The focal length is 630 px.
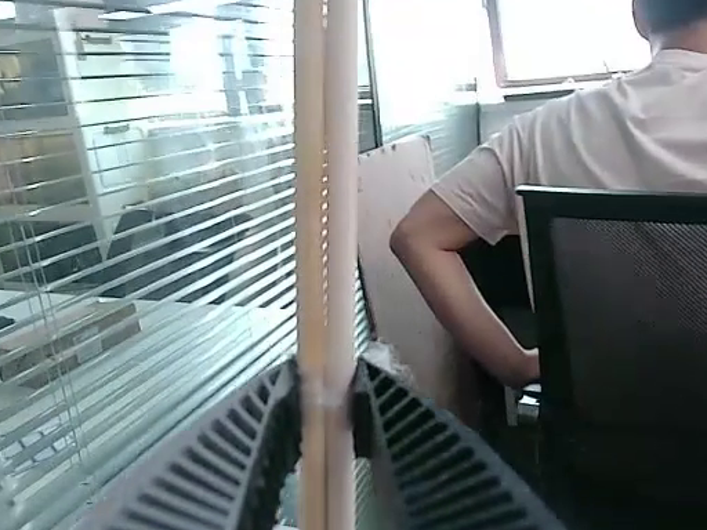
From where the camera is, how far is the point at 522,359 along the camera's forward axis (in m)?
0.932

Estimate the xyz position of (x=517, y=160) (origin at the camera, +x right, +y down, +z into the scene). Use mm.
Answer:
(224, -143, 864)

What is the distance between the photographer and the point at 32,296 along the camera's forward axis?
552 millimetres

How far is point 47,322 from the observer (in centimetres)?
56.5

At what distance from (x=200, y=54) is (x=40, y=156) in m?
0.263

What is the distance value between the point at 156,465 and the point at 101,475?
581mm

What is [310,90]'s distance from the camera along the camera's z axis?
0.376 feet

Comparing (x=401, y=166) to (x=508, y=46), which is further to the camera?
(x=508, y=46)

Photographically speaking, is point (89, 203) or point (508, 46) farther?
point (508, 46)

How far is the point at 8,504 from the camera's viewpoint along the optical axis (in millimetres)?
521

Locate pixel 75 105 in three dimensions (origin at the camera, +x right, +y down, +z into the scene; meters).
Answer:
(-0.266, -0.153, 0.592)

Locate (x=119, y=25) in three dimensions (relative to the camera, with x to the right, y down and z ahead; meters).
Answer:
(-0.241, -0.246, 0.635)

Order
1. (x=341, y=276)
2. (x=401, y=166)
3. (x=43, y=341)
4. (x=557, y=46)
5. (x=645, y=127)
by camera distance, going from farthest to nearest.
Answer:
1. (x=557, y=46)
2. (x=401, y=166)
3. (x=645, y=127)
4. (x=43, y=341)
5. (x=341, y=276)

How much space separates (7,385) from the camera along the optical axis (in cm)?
52.7

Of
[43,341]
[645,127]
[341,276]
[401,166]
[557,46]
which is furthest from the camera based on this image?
[557,46]

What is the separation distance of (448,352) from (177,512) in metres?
1.409

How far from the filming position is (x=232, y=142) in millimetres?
819

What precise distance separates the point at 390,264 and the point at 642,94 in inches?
22.33

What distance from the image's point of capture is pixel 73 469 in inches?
22.91

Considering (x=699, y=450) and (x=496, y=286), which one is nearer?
(x=699, y=450)

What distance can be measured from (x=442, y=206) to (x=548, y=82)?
61.28 inches

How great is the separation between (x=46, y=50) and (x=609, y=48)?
80.14 inches

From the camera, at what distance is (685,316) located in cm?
70.2
